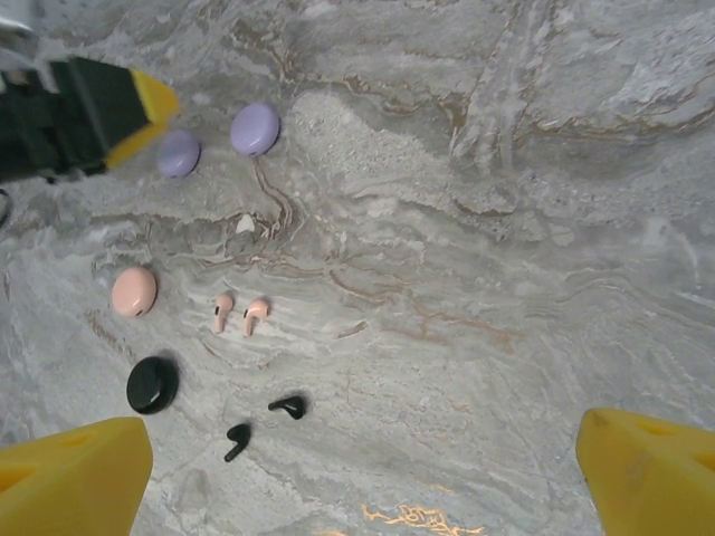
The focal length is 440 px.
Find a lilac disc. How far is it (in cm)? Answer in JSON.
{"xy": [257, 123], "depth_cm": 38.5}
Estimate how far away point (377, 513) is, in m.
0.27
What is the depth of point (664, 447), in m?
0.07
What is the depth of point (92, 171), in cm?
30.3
